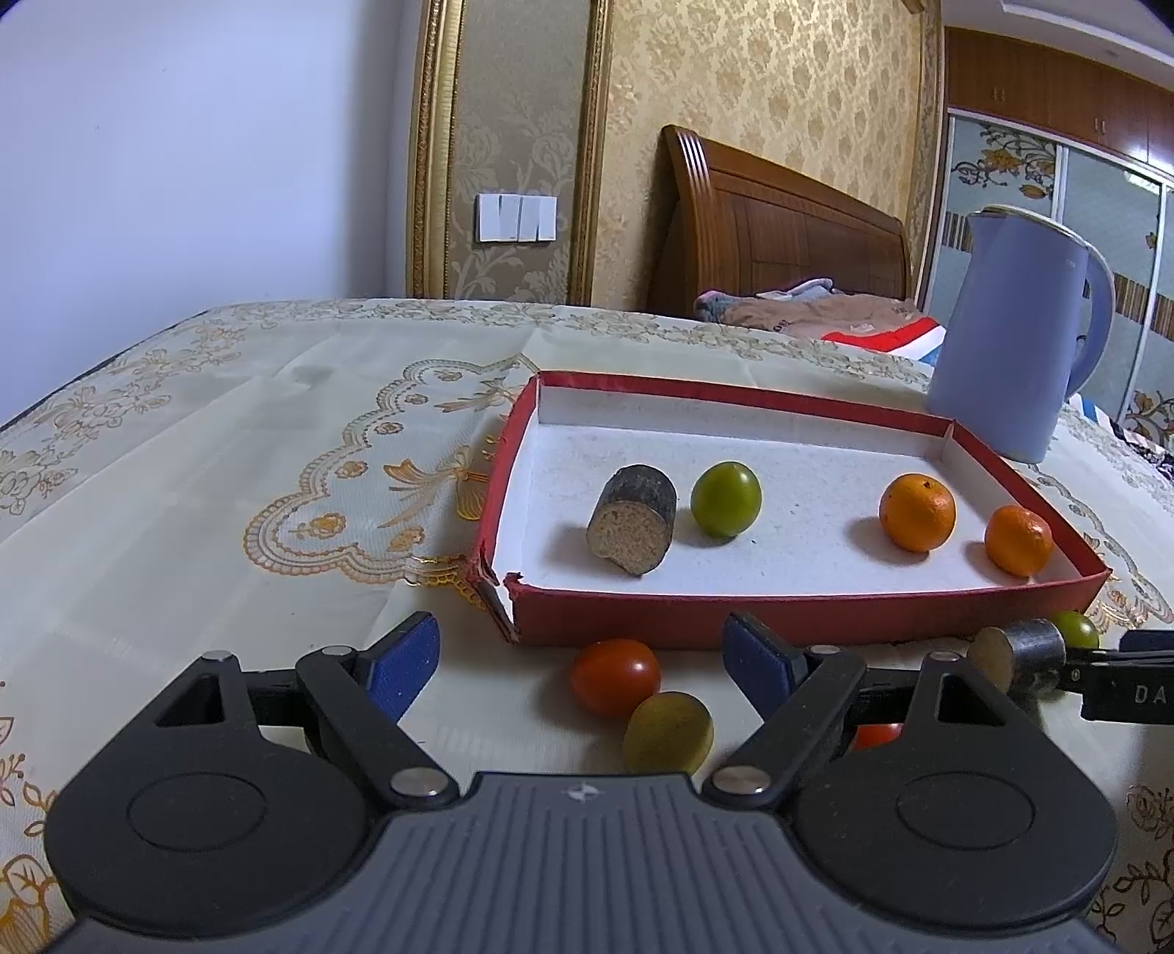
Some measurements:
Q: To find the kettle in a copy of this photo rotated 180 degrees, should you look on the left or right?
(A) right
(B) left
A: (B)
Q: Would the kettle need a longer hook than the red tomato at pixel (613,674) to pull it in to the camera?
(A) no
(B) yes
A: (B)
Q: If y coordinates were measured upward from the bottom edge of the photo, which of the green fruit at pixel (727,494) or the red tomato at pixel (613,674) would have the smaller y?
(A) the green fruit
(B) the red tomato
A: (B)
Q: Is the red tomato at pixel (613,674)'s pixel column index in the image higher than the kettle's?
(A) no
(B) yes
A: (A)
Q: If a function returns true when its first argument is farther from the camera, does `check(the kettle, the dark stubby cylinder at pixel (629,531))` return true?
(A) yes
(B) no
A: (A)
